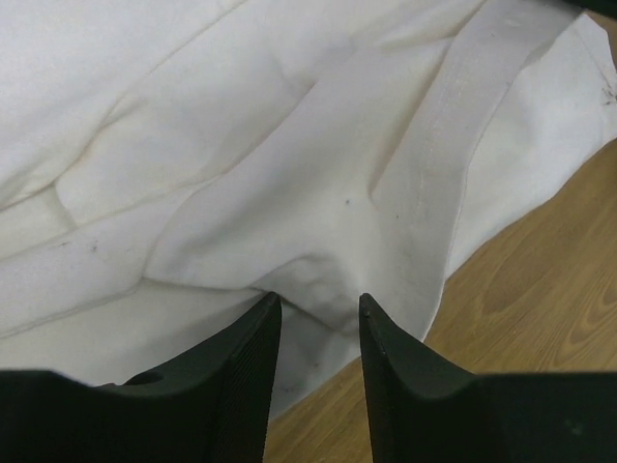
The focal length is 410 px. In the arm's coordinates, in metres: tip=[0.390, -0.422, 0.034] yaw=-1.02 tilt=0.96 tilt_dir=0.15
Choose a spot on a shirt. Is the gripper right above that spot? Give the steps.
Shirt: pixel (312, 153)
Spot straight below the gripper: (316, 302)
Offset right in the image ≈ -0.008 m
Offset up in the image ≈ 0.051 m
Image right, in the arm's axes = (cos(yaw), sin(yaw)) = (cos(-1.02), sin(-1.02)) = (0.523, -0.852)
Image up, in the arm's axes = (-sin(yaw), cos(yaw)) = (0.852, 0.523)
Move = offset right × image right + offset up × image up = -0.008 × (0.523, -0.852) + 0.051 × (0.852, 0.523) = (0.039, 0.033) m
Target = tip + move = (0.390, -0.422) + (0.039, 0.033) = (0.429, -0.389) m
Length of the move = √(0.039² + 0.033²) = 0.051 m
Lined up (within 0.02 m)? 0.051 ≥ 0.02, so no
